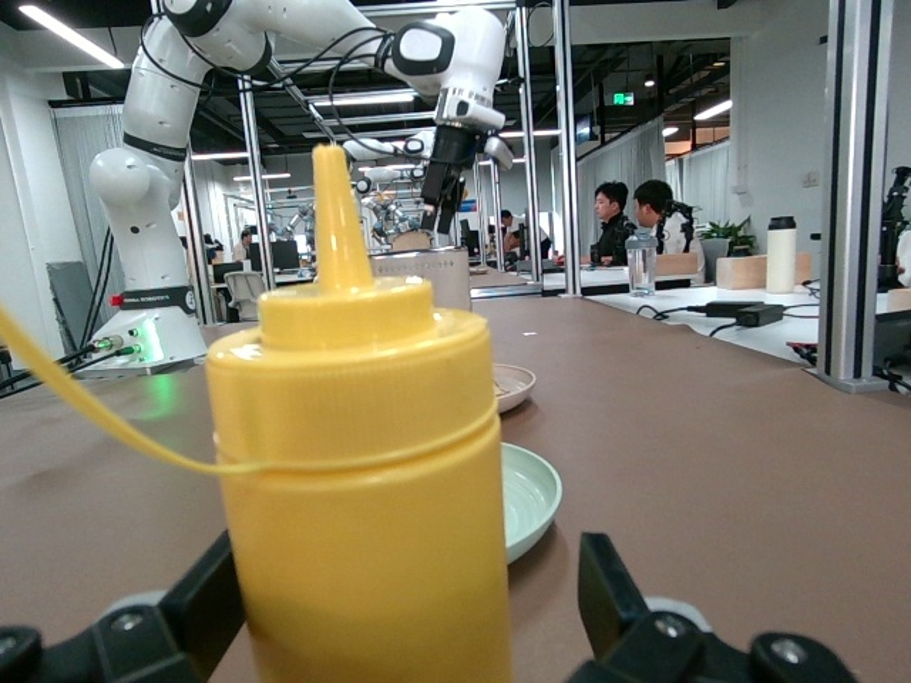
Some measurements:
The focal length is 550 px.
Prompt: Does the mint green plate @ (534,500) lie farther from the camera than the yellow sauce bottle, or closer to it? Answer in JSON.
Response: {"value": "farther"}

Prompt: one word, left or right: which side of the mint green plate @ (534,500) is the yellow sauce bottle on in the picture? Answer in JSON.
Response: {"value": "left"}

